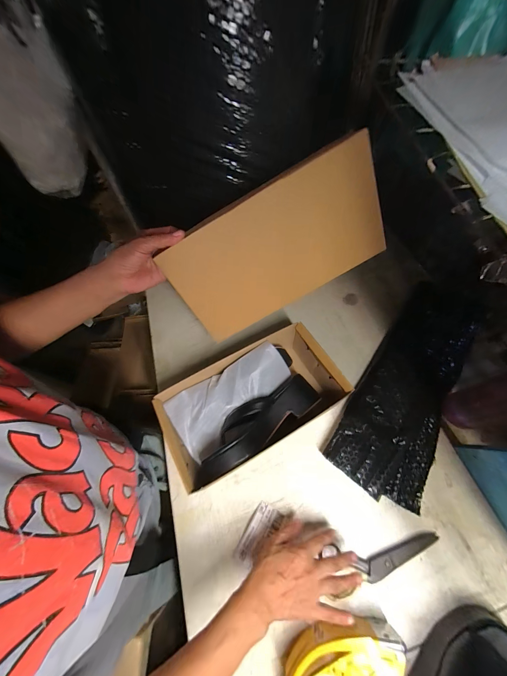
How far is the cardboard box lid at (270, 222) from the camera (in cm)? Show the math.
Edge pixels: (169, 283), (374, 166)
Actual span ≈ 35.3 cm
Span in pixels = √((374 − 169)² + (283 − 166)²) = 236 px
Focal length ≈ 240 px
Distance from the camera = focal length × actual span ÷ span in pixels = 240 × 35.3 ÷ 236 = 35.9 cm
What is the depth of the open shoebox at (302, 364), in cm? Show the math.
Edge pixels: (168, 448), (325, 352)
Actual span ≈ 36.1 cm
Span in pixels = √((325 − 168)² + (448 − 352)²) = 184 px
Distance from the camera = focal length × actual span ÷ span in pixels = 240 × 36.1 ÷ 184 = 47.1 cm
